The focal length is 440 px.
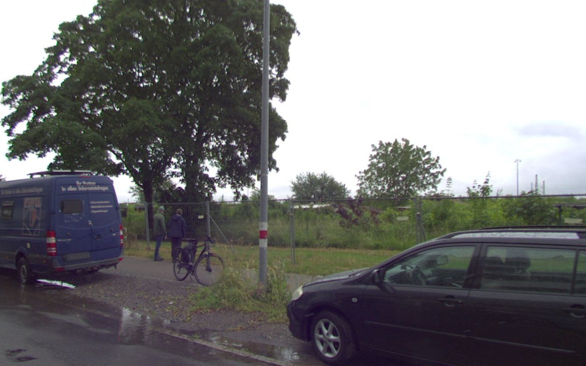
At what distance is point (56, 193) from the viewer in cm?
949

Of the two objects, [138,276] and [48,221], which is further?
[138,276]

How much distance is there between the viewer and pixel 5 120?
75.9ft

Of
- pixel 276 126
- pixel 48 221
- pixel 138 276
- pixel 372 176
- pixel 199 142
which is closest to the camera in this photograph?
pixel 48 221

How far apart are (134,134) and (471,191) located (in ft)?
51.8

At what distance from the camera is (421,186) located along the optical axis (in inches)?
2716

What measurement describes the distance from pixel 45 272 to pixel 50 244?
695mm

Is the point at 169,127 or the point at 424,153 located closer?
the point at 169,127

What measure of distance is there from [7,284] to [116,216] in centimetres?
547

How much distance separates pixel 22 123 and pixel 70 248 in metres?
19.0

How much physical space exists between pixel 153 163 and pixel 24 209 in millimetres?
11782

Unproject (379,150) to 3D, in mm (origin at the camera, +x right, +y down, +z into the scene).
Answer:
(13146, -4776, 69048)

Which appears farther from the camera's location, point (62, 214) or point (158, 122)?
point (158, 122)

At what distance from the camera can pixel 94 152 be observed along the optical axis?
2208cm

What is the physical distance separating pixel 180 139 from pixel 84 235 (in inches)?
535

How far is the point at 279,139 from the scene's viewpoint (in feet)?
78.7

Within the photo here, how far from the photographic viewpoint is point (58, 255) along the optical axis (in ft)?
30.8

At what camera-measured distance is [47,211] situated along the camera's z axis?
30.7ft

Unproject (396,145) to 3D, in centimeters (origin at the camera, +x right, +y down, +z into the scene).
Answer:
(1549, -545, 6831)

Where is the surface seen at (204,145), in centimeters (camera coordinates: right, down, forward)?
(-542, -224, 2659)

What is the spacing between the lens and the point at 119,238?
10.6 meters

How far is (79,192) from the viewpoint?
391 inches

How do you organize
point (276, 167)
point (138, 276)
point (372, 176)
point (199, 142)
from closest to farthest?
point (138, 276) → point (199, 142) → point (276, 167) → point (372, 176)
